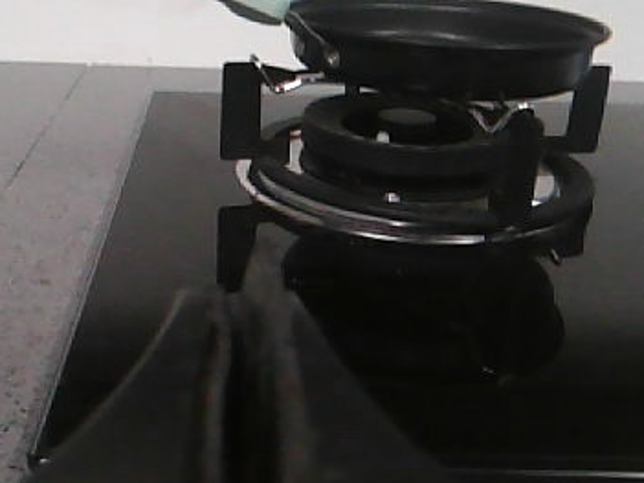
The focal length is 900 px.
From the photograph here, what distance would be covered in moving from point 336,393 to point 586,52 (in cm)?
35.8

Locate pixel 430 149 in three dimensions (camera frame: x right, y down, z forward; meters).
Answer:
(0.051, -0.043, 0.424)

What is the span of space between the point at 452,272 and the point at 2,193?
0.745 feet

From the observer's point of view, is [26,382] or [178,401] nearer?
[178,401]

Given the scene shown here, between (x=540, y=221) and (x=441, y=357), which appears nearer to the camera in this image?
(x=441, y=357)

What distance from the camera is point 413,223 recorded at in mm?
403

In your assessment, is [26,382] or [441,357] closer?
[26,382]

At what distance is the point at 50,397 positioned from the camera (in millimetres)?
286

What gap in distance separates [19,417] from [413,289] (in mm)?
163

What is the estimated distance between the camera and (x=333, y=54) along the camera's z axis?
1.330 ft

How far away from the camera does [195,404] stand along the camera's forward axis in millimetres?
90

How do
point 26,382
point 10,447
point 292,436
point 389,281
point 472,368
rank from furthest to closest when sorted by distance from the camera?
1. point 389,281
2. point 472,368
3. point 26,382
4. point 10,447
5. point 292,436

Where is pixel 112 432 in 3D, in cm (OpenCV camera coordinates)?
(-1.9, 1.7, 8.3)

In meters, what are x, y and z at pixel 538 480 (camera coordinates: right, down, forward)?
(0.060, 0.066, 0.269)

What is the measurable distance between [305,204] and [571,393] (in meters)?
0.16

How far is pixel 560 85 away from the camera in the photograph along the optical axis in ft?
1.36

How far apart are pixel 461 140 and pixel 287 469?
1.205 ft

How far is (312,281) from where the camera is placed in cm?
37.0

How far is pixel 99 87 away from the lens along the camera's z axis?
0.65 m

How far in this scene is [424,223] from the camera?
0.40 metres

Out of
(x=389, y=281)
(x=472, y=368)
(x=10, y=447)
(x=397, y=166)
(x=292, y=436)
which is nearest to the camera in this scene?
(x=292, y=436)

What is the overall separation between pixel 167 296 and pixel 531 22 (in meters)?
0.27

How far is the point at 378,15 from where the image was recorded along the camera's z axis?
519mm
